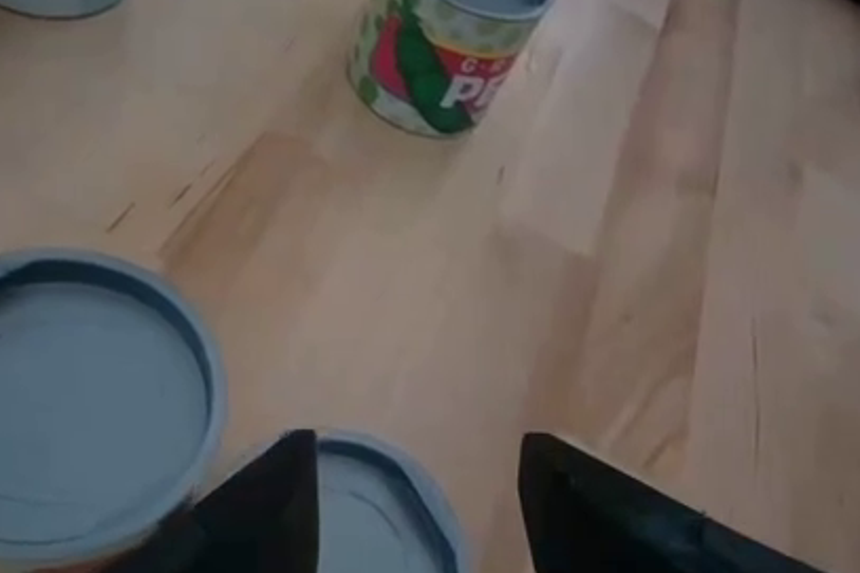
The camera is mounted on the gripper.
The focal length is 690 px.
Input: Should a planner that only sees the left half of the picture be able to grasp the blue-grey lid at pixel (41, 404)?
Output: yes
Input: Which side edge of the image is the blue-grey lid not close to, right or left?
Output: right
